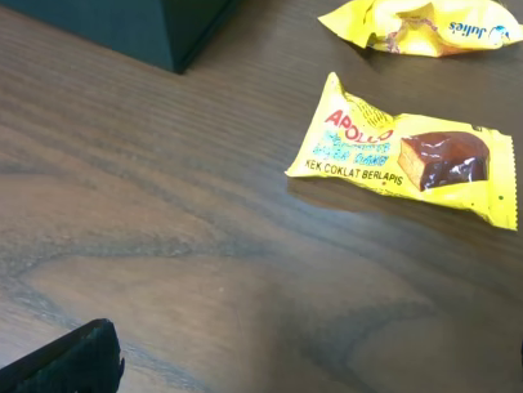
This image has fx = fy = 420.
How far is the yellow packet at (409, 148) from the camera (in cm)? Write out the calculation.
True span ≈ 10.2 cm
Edges: (311, 125), (514, 174)
Apparent span = √((514 - 311)² + (174 - 125)²) = 209 px
Depth = focal length × true span / apparent span = 420 × 10.2 / 209 = 20.5 cm
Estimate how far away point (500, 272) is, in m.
0.200
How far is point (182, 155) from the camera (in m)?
0.206
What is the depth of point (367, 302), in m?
0.185
